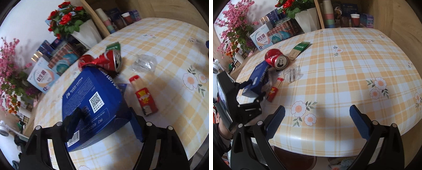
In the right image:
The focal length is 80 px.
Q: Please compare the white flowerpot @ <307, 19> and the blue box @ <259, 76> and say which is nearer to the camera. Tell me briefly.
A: Looks like the blue box.
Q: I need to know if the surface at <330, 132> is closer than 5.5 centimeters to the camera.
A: No.
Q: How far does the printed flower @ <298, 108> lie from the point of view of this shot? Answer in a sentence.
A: Its depth is about 17.7 centimeters.
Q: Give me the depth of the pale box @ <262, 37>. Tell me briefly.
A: Estimated at 54.3 centimeters.
